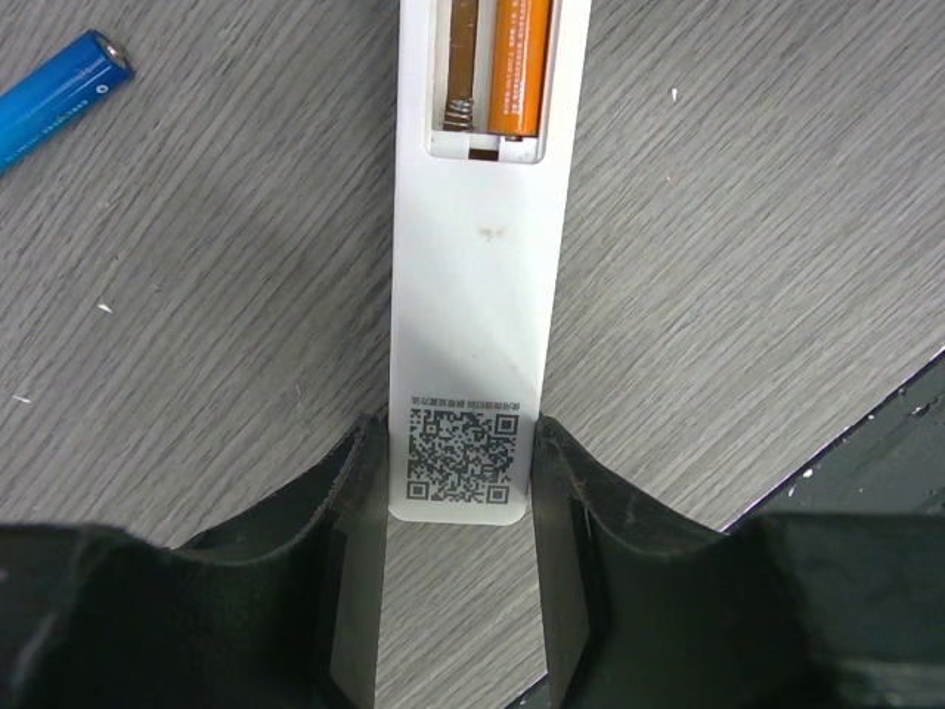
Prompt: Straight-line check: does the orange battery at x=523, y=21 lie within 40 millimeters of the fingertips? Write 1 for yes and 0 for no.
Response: 0

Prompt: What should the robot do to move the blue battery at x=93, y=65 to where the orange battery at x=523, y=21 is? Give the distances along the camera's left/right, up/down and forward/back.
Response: right 85 millimeters / up 5 millimeters / back 5 millimeters

